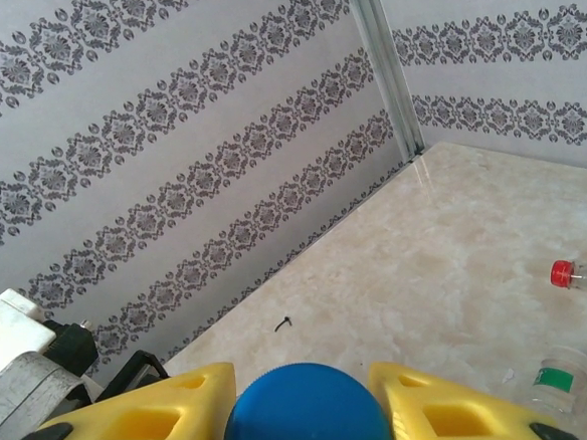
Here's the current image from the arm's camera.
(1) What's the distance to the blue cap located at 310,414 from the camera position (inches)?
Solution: 2.7
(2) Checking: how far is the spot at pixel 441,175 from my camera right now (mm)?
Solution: 737
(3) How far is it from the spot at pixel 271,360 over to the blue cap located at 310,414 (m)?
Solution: 0.540
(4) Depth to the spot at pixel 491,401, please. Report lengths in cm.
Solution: 6.9
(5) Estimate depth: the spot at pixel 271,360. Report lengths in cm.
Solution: 57.9
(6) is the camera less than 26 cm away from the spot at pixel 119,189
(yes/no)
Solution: no
